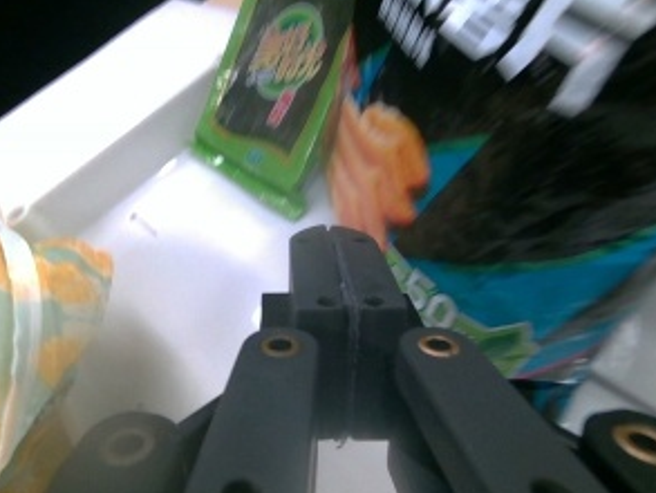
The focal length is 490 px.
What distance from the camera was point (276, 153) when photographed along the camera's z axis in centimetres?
24.9

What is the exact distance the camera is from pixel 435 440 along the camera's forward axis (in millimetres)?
59

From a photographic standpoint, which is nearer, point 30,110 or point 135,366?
point 135,366

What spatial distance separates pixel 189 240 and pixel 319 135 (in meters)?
0.090

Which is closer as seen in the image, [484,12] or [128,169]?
[484,12]

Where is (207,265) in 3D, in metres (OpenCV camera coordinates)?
(-0.062, 0.010, 0.243)

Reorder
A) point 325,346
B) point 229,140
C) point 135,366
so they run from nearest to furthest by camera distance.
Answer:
point 325,346
point 135,366
point 229,140

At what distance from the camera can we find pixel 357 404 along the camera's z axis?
8.3 centimetres

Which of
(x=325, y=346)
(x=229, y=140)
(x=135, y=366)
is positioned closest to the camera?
(x=325, y=346)

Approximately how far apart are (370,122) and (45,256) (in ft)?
0.379

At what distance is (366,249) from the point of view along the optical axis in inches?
3.99

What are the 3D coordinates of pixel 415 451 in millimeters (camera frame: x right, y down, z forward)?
(12, 28, 68)

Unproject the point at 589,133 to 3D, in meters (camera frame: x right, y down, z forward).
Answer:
(0.053, -0.023, 0.102)

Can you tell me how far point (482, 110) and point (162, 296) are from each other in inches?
7.04

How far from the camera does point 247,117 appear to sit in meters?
0.272

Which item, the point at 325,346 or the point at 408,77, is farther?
the point at 408,77

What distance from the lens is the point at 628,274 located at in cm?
11.3

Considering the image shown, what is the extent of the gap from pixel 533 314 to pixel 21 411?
136 millimetres

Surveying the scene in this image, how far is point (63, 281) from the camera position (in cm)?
15.0

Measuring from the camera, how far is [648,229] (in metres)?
0.106

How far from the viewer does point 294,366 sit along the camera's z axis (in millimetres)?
66

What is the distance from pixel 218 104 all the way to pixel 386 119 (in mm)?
175

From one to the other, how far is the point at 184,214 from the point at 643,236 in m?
0.225
